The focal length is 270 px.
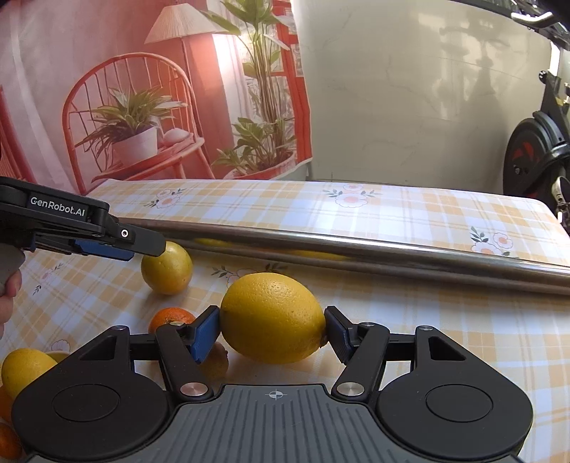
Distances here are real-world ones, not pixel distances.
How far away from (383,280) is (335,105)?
110.8 cm

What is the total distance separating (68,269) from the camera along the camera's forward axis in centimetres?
28.7

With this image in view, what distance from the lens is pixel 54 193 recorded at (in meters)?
0.099

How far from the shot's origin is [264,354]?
0.120m

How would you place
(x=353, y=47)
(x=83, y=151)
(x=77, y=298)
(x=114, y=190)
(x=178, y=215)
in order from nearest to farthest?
(x=77, y=298) → (x=178, y=215) → (x=114, y=190) → (x=83, y=151) → (x=353, y=47)

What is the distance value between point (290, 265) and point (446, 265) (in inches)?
5.20

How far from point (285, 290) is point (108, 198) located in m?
0.477

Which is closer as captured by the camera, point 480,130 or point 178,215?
point 178,215

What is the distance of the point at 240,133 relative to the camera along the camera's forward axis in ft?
2.819

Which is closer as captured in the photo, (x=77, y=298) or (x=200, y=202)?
(x=77, y=298)

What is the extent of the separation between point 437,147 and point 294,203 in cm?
109.9

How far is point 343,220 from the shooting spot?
0.893ft

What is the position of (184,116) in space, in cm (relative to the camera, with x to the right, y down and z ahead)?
(-27.2, -40.3, 70.3)

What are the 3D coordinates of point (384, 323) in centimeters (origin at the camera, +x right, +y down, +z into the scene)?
(7.8, 5.2, 17.2)

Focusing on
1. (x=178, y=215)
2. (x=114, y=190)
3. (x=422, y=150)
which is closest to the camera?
(x=178, y=215)

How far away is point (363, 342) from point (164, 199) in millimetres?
380

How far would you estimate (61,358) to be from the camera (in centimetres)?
14.9

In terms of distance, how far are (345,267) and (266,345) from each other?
0.111m

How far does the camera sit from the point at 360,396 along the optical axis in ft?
0.175

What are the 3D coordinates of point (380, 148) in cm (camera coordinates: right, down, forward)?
(49.8, -47.6, 112.2)

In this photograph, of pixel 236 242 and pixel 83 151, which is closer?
pixel 236 242

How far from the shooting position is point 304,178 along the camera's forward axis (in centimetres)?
118.4

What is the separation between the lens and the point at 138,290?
0.779 feet
